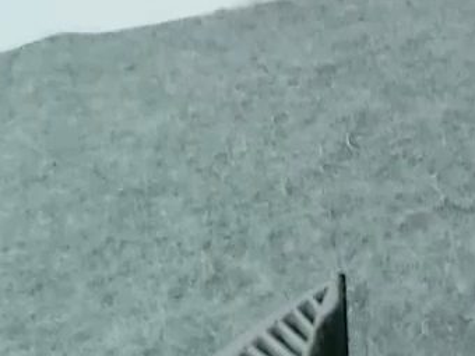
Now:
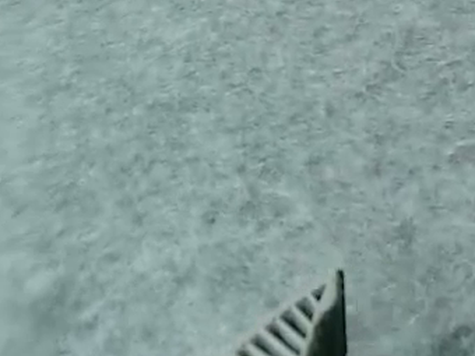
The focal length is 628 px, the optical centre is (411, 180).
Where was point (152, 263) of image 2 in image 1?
[122, 338]
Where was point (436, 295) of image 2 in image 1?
[388, 351]
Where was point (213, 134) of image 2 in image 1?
[180, 215]
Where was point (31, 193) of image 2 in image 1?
[7, 278]
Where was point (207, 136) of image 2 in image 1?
[175, 217]
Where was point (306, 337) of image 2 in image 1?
on the gripper
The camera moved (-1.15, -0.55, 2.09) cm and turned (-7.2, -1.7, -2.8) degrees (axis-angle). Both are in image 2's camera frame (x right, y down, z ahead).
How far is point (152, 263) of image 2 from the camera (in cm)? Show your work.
In image 1: (122, 338)
Lens distortion: small
With the camera's turn undone = (122, 338) rotated by (7.2, 1.7, 2.8) degrees = (145, 242)
Disparity in y = 242 − 263 = -21 px
Pixels from centre = 242 − 180 = 62 px
Depth = (focal length × move down − pixels from centre × move ahead) ÷ disparity = (628 × (-0.55) − 62 × 2.09) ÷ (-21) = (-345.4 − 129.58) ÷ (-21) = -474.98 ÷ (-21) = 22.6 cm
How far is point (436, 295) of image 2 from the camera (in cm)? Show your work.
In image 1: (388, 351)
Lens distortion: small
With the camera's turn undone = (388, 351) rotated by (7.2, 1.7, 2.8) degrees = (401, 268)
Disparity in x = 401 − 436 = -35 px
Pixels from centre = 401 − 411 = -10 px
Depth = (focal length × move right − pixels from centre × move ahead) ÷ disparity = (628 × (-1.15) − (-10) × 2.09) ÷ (-35) = (-722.2 − (-20.9)) ÷ (-35) = -701.3 ÷ (-35) = 20.0 cm
